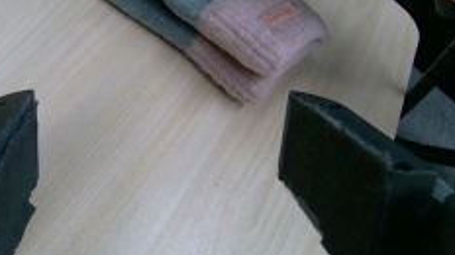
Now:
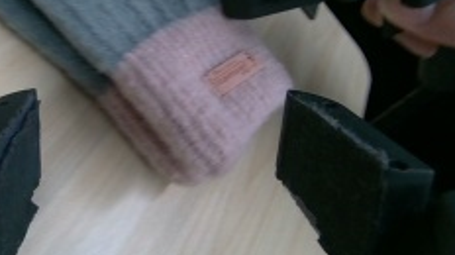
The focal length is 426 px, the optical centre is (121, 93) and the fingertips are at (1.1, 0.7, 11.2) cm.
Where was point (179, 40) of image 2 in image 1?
out of view
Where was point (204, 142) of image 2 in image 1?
[263, 51]
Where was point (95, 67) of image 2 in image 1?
[185, 21]
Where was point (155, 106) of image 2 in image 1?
[227, 32]
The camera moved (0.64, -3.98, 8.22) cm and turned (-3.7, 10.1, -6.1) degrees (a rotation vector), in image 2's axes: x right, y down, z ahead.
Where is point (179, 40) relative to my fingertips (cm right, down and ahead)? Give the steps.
Match in image 1: out of view, so can't triangulate
Estimated depth ≈ 17.4 cm
Right of the camera = (x - centre x) * depth / focal length = (179 - 121) * 17.4 / 426 = 2.4 cm
Down from the camera = (y - centre y) * depth / focal length = (40 - 93) * 17.4 / 426 = -2.2 cm
From the fingertips = (right, down, depth) - fingertips = (2.4, -2.2, 17.4) - (1.1, 0.7, 11.2) = (1.3, -2.9, 6.2) cm
Would closing now pinch that exact spot? no
